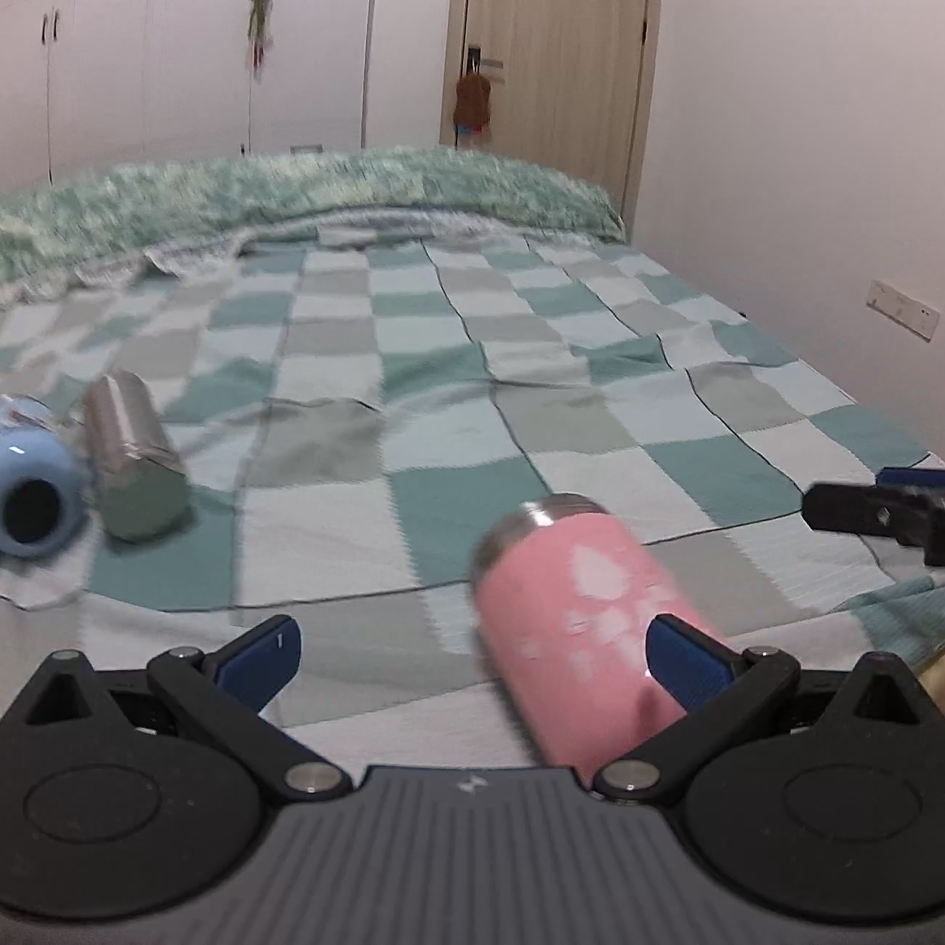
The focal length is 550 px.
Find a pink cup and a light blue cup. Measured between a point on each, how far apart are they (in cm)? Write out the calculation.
Pink cup: pixel (568, 592), depth ≈ 19.6 cm
Light blue cup: pixel (30, 480), depth ≈ 24.9 cm
Offset across the image ≈ 30.7 cm
Depth offset = 24.9 − 19.6 = 5.3 cm
Total distance = √(offset across the image² + depth offset²) = √(30.7² + 5.3²) = 31.2 cm
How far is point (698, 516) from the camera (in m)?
0.351
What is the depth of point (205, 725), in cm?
6.9
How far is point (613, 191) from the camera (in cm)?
216.2
